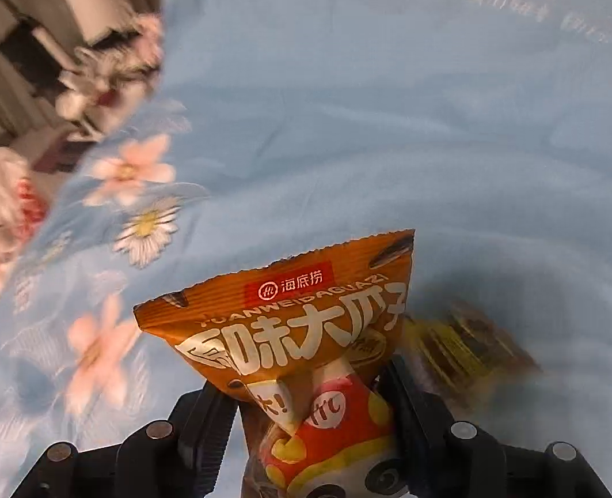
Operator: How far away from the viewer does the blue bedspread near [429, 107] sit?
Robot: 31.4 cm.
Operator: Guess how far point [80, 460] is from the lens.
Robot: 6.5 cm.
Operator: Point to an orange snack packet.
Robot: [313, 372]
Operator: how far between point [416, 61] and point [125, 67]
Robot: 42.4 cm.
